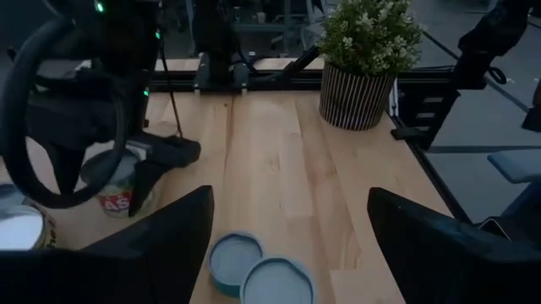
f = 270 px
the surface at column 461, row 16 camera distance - 374.2 centimeters
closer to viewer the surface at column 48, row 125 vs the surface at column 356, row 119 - the surface at column 48, row 125
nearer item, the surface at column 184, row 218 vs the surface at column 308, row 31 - the surface at column 184, row 218
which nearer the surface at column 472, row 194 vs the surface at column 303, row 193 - the surface at column 303, row 193
